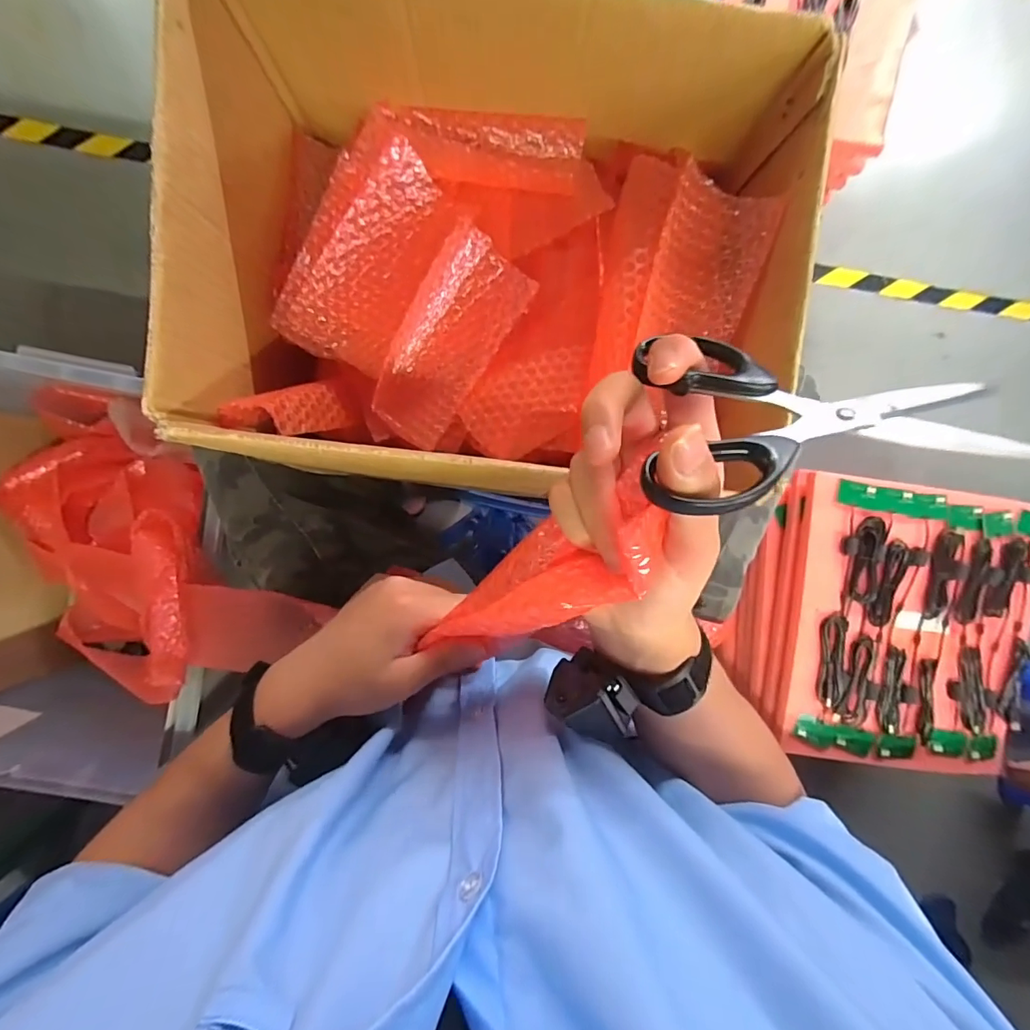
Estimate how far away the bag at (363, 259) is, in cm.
39.2
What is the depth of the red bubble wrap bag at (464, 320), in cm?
38.9
